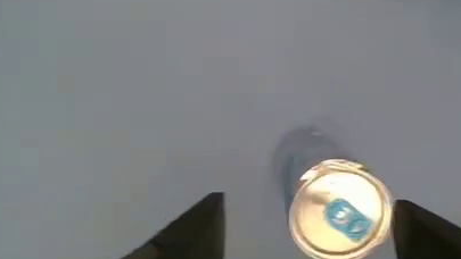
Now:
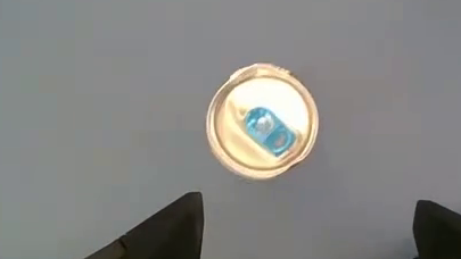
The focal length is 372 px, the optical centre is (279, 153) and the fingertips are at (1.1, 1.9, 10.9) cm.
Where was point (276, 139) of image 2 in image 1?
[355, 226]
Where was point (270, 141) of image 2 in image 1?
[350, 228]
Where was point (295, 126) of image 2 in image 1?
[370, 214]
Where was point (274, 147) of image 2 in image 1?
[354, 233]
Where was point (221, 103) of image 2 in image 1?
[300, 200]
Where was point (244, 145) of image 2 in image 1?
[325, 234]
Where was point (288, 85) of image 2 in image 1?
[361, 178]
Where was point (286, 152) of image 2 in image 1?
[364, 236]
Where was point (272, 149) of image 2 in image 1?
[352, 235]
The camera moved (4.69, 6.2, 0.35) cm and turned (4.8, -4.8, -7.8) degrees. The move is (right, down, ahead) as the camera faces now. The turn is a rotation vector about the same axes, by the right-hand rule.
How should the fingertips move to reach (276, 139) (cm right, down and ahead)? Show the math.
Match in image 1: (355, 226)
Lens distortion: small
Corrected for the turn = (355, 226) rotated by (-4.8, 4.8, 7.8) degrees = (377, 273)
Disparity in y = 273 - 139 = 134 px
Pixels from centre = 273 - 153 = 120 px
Depth = (focal length * move down - pixels from centre * move ahead) / disparity = (372 * 6.2 - 120 * 0.35) / 134 = (2306.4 - 42) / 134 = 2264.4 / 134 = 16.9 cm
Right of the camera = (x - centre x) * depth / focal length = (276 - 279) * 16.9 / 372 = -0.1 cm
Down from the camera = (y - centre y) * depth / focal length = (139 - 153) * 16.9 / 372 = -0.6 cm
Offset = (right, down, depth) - fingertips = (-0.1, -0.6, 16.9) - (1.1, 1.9, 10.9) = (-1.2, -2.5, 6.0) cm
If I closed now, would that point be between the fingertips? no
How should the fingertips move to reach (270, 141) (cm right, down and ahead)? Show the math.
Match in image 1: (350, 228)
Lens distortion: small
Corrected for the turn = (350, 228) rotated by (-4.8, 4.8, 7.8) degrees = (371, 274)
Disparity in y = 274 - 141 = 133 px
Pixels from centre = 274 - 153 = 121 px
Depth = (focal length * move down - pixels from centre * move ahead) / disparity = (372 * 6.2 - 121 * 0.35) / 133 = (2306.4 - 42.35) / 133 = 2264.05 / 133 = 17.0 cm
Right of the camera = (x - centre x) * depth / focal length = (270 - 279) * 17.0 / 372 = -0.4 cm
Down from the camera = (y - centre y) * depth / focal length = (141 - 153) * 17.0 / 372 = -0.5 cm
Offset = (right, down, depth) - fingertips = (-0.4, -0.5, 17.0) - (1.1, 1.9, 10.9) = (-1.5, -2.4, 6.1) cm
If I closed now, would that point be between the fingertips? no
